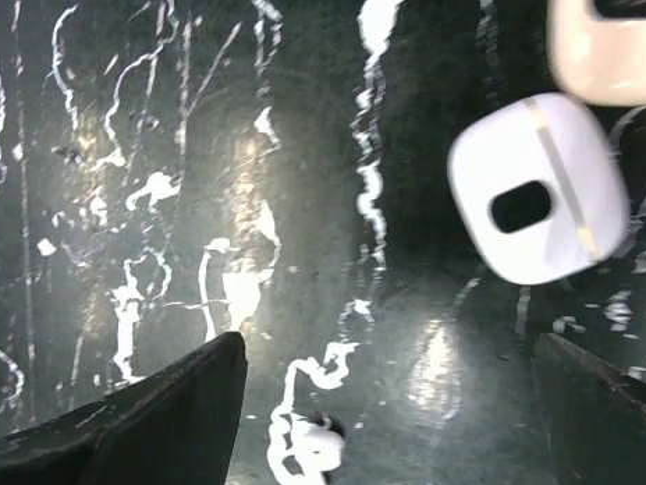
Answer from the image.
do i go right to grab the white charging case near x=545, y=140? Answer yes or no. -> Yes
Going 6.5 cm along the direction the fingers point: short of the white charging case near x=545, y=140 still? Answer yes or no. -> No
